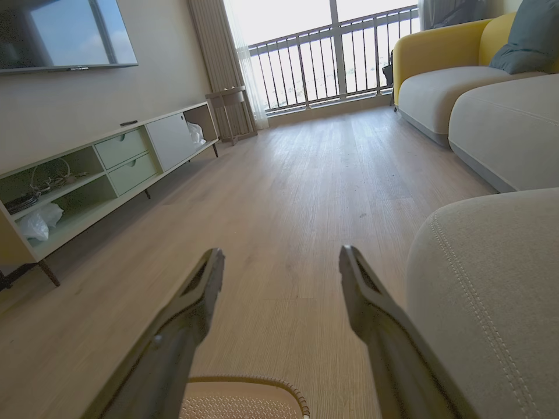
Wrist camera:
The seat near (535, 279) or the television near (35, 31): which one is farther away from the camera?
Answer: the television
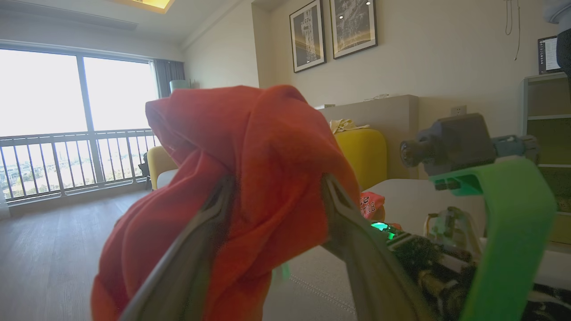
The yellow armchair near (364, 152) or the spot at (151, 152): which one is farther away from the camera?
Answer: the spot at (151, 152)
